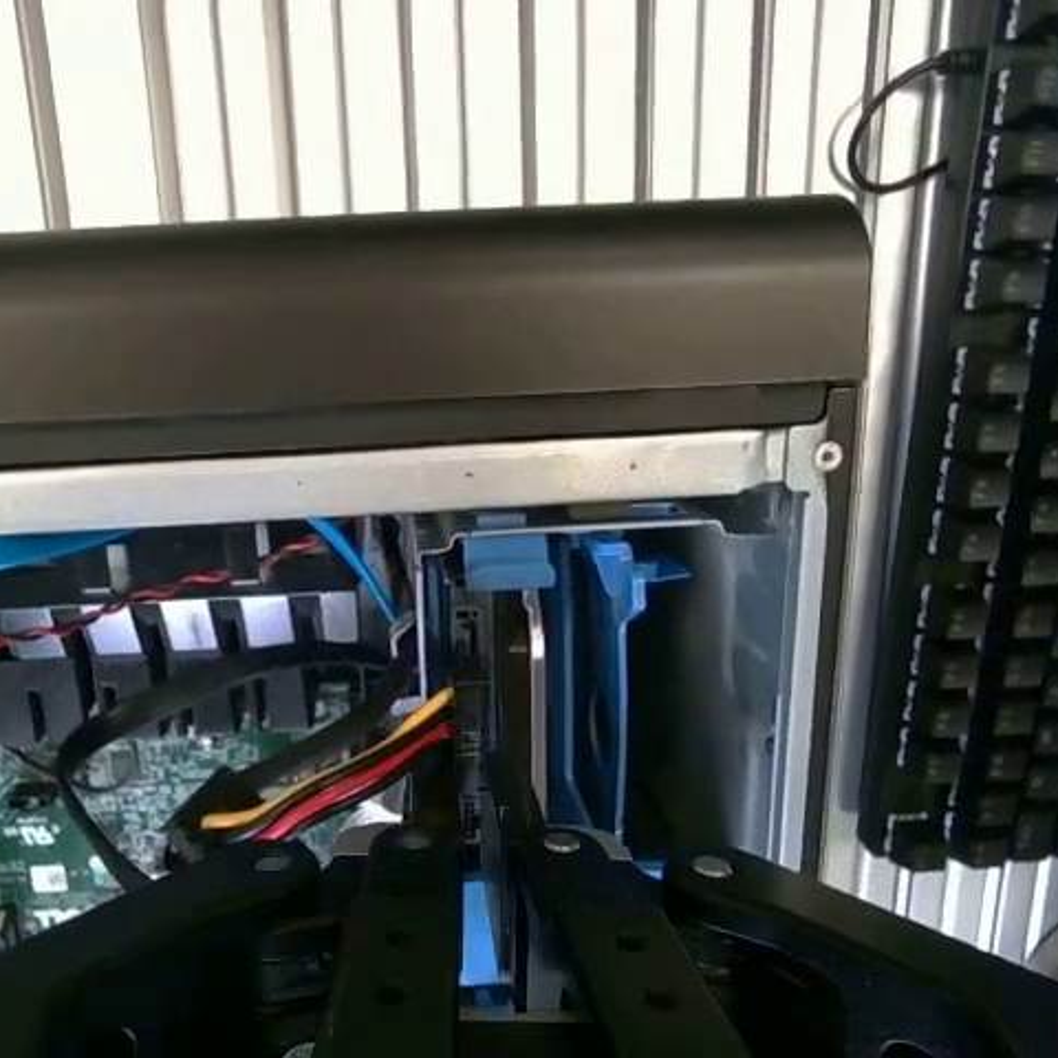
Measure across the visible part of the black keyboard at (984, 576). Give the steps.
Actual size ~ 27.7 cm
Endpoints: (984, 98), (984, 865)
Apparent size = 865 - 98 = 767 px
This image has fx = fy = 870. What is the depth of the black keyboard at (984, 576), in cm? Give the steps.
Distance from the camera = focal length * actual size / apparent size = 870 * 27.7 / 767 = 31.4 cm
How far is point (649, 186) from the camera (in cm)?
30.2
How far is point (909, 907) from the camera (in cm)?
37.6
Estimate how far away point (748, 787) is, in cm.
19.3
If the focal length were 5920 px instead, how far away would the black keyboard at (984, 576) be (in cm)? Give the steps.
Distance from the camera = focal length * actual size / apparent size = 5920 * 27.7 / 767 = 213.8 cm
